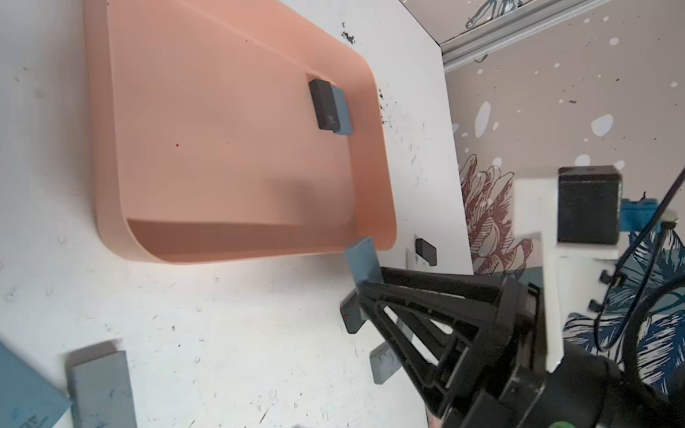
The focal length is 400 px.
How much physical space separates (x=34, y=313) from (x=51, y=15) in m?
0.145

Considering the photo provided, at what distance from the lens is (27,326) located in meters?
0.182

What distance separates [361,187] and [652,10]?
22.96 inches

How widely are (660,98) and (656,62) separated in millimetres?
57

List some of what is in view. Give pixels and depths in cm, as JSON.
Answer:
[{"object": "box", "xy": [103, 122], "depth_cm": 20.5}]

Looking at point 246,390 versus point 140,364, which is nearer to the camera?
point 140,364

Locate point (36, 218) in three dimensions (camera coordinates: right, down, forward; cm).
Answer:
(-14.6, 0.2, 19.4)

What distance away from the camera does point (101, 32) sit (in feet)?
0.667

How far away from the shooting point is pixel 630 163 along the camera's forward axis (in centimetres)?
61.6

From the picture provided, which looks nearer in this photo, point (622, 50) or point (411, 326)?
point (411, 326)

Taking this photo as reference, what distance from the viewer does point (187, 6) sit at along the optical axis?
0.952 ft

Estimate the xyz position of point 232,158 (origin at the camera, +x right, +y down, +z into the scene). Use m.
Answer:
(-0.081, -0.038, 0.298)

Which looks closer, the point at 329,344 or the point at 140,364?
the point at 140,364

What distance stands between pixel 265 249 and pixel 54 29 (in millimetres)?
175

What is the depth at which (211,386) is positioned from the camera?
0.250 m

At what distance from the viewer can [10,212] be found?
0.186 metres

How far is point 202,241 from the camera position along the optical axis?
0.264 metres

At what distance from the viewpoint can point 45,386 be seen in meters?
0.175
